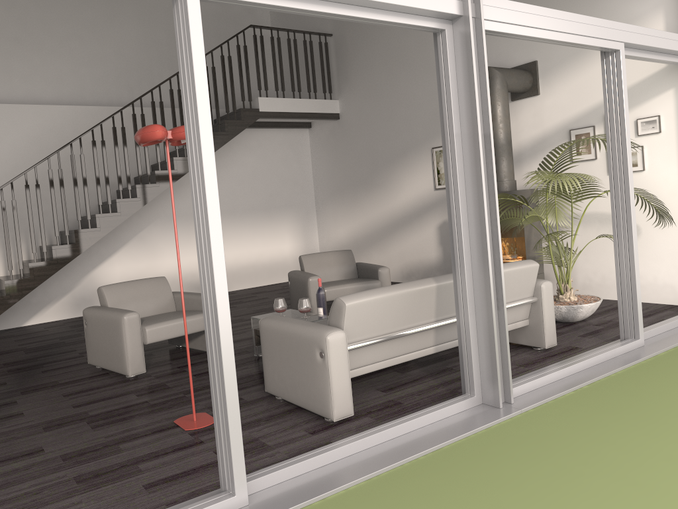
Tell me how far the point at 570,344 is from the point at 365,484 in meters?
2.63

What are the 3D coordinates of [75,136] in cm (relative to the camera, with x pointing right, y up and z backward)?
(-376, 135, -837)

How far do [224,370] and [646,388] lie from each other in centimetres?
255

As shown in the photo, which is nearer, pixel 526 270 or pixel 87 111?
pixel 526 270

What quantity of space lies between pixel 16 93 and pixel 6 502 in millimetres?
7709

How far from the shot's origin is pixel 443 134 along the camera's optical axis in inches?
136

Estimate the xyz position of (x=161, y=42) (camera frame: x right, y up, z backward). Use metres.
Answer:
(-3.07, 3.26, -10.12)

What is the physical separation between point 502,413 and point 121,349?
9.93ft

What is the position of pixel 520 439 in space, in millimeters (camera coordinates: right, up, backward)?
(903, -1032, -2915)

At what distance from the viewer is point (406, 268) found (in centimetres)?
880

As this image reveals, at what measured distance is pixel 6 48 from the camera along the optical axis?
8769 mm

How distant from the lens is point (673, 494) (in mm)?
2289

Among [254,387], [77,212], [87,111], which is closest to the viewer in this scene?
[254,387]

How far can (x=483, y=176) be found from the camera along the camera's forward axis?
3.25 m

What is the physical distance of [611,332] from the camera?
484cm

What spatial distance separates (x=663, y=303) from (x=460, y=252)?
3.50 meters

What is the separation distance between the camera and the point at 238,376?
4508 mm

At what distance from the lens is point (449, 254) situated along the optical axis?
804cm

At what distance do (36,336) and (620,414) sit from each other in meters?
6.50

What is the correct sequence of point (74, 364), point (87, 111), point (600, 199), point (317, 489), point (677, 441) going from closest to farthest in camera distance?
point (317, 489), point (677, 441), point (74, 364), point (600, 199), point (87, 111)

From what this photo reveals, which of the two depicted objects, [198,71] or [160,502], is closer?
[198,71]

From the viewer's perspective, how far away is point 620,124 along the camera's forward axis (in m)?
4.24

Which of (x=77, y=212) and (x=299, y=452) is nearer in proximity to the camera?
(x=299, y=452)
